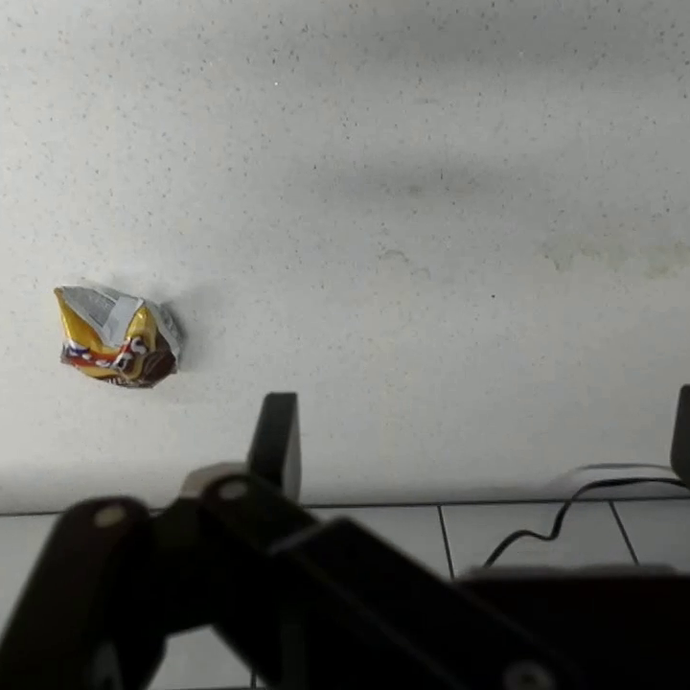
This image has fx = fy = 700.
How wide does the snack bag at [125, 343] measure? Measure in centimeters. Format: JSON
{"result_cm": 9.9}

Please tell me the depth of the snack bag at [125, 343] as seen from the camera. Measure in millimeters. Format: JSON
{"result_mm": 535}

